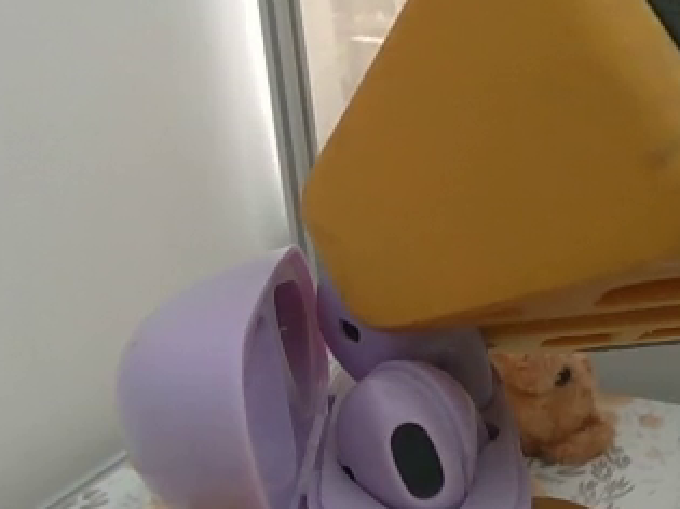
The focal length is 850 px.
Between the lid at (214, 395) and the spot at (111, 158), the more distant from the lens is the spot at (111, 158).
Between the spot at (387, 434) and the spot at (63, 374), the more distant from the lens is the spot at (63, 374).
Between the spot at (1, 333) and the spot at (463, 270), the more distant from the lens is the spot at (1, 333).
